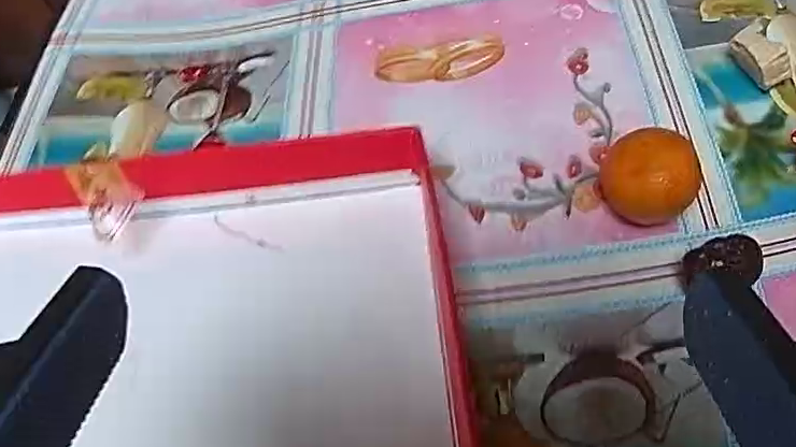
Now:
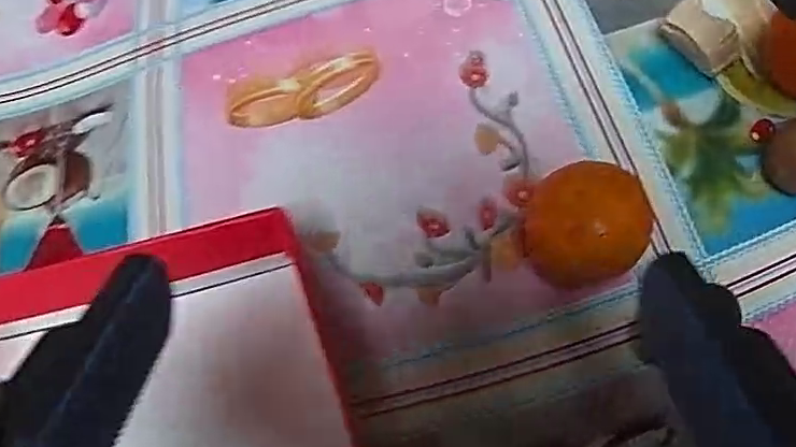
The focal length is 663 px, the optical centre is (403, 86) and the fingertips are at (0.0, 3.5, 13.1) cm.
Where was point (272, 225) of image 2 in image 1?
[409, 144]
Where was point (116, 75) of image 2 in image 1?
[280, 31]
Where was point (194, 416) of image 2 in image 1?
[322, 289]
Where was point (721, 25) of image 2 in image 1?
[776, 45]
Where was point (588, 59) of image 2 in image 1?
[670, 65]
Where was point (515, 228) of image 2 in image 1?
[595, 180]
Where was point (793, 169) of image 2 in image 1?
out of view
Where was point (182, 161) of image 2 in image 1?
[331, 101]
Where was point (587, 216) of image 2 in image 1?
[649, 159]
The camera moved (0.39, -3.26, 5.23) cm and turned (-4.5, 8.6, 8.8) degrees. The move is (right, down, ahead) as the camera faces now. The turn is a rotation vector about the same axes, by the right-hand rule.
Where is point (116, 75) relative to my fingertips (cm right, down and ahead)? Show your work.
In image 1: (280, 31)
Lens distortion: large, but it has little effect on this depth
Without the rotation = (280, 31) rotated by (4.5, -8.6, -8.8) degrees = (160, 3)
Disparity in y = 3 − 75 = -72 px
Pixels from centre = 3 − 86 = -83 px
Depth = (focal length × move down − pixels from centre × move ahead) ÷ disparity = (663 × (-3.26) − (-83) × 5.23) ÷ (-72) = (-2161.38 − (-434.09)) ÷ (-72) = -1727.29 ÷ (-72) = 24.0 cm
Right of the camera ≈ -11.1 cm
Down from the camera ≈ -0.4 cm
Offset = (right, down, depth) − fingertips = (-11.1, -0.4, 24.0) − (0.0, 3.5, 13.1) = (-11.1, -3.9, 10.9) cm
Between the fingers? no
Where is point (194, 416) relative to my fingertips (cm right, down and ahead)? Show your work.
In image 1: (322, 289)
Lens distortion: too large to triangulate
Estimated depth ≈ 15.6 cm
Right of the camera ≈ -5.6 cm
Down from the camera ≈ 8.9 cm
Offset = (right, down, depth) − fingertips = (-5.6, 8.9, 15.6) − (0.0, 3.5, 13.1) = (-5.6, 5.4, 2.5) cm
Between the fingers? no
